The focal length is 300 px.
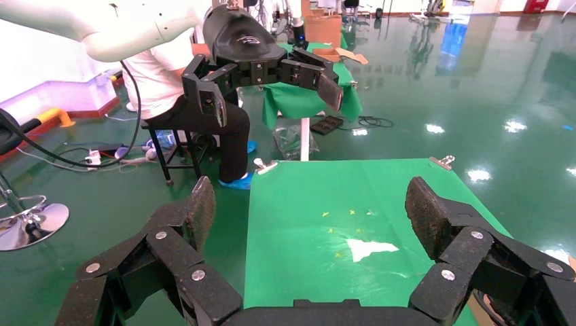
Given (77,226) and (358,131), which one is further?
(358,131)

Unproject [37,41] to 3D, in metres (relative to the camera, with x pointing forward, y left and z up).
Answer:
(1.946, 1.676, 0.831)

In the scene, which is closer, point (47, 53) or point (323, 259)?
point (323, 259)

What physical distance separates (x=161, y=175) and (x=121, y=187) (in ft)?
0.697

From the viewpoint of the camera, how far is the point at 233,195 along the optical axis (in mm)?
1526

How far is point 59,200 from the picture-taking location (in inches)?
59.97

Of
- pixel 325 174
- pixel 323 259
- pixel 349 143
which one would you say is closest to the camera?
pixel 323 259

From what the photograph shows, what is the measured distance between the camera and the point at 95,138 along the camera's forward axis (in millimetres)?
2021

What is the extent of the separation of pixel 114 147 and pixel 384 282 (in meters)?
1.918

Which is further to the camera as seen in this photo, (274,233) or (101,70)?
(101,70)

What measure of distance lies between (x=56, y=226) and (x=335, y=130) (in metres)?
1.646

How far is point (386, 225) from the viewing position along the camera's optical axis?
58.9cm

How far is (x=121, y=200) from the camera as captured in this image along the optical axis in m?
1.502

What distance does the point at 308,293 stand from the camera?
47.0 centimetres

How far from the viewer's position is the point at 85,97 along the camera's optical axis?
7.178 feet

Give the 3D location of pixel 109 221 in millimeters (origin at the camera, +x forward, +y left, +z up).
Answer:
(1388, 854, -262)

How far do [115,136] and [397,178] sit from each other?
6.584 ft

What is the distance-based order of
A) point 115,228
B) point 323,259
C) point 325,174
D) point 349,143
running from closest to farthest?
1. point 323,259
2. point 325,174
3. point 115,228
4. point 349,143

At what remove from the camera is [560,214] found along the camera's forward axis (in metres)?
1.354

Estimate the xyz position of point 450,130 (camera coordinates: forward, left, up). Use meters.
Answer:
(2.017, -1.100, 0.244)

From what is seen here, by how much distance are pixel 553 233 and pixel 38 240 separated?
2.244 meters

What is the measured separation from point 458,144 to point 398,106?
608 mm

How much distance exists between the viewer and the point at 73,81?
6.915 feet
